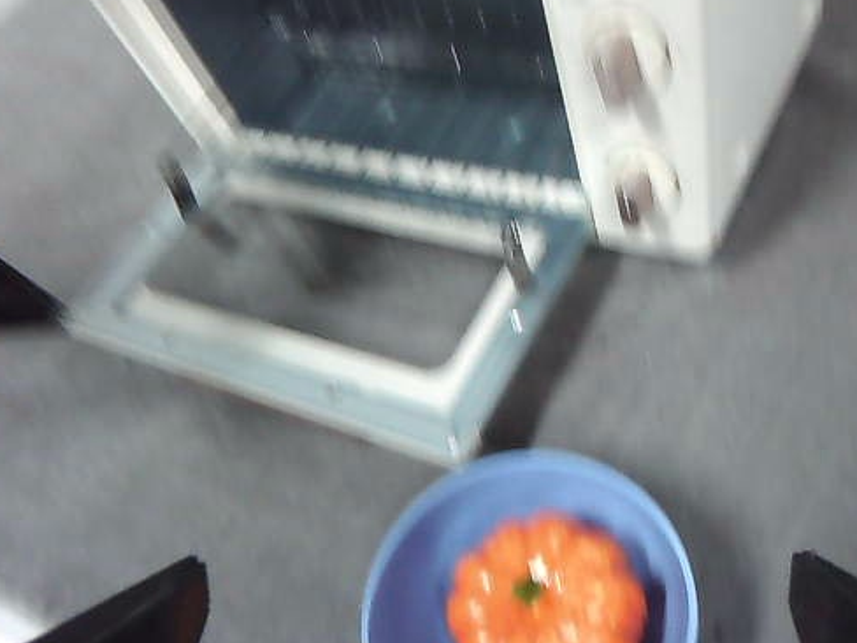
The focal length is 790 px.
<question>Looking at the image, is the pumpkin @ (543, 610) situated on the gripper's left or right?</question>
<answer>Looks like right.</answer>
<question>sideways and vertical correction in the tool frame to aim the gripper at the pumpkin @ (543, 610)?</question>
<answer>Go 2 centimetres to the right and 12 centimetres down.</answer>
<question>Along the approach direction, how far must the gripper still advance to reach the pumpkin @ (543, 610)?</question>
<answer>It's 15 centimetres.</answer>
